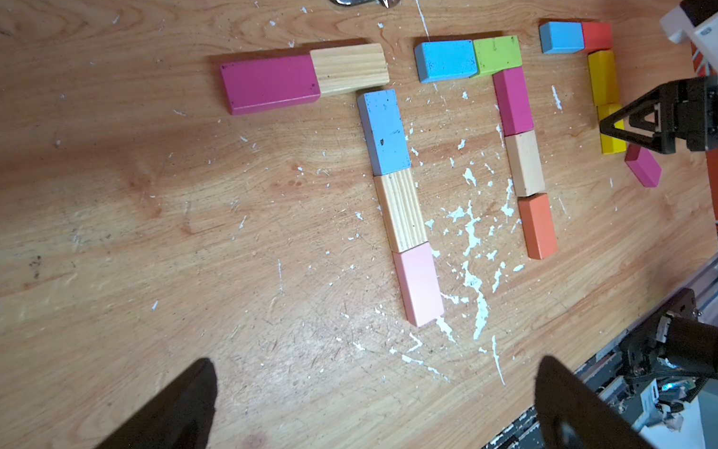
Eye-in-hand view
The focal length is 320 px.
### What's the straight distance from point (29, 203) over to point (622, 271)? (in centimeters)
The distance of point (29, 203) from point (622, 271) is about 57.2 centimeters.

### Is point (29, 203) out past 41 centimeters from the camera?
Nope.

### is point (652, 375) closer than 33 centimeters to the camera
Nope.

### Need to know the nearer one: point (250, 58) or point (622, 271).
Point (250, 58) and point (622, 271) differ in depth, and the closer of them is point (250, 58).

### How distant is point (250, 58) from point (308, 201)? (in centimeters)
The distance separating point (308, 201) and point (250, 58) is roughly 10.2 centimeters.

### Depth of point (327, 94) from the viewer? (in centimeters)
Point (327, 94) is at a depth of 22.6 centimeters.

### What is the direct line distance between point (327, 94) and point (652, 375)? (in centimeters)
The vector from point (327, 94) to point (652, 375) has a length of 54.1 centimeters.

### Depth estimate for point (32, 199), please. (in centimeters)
Point (32, 199) sits 17.8 centimeters from the camera.

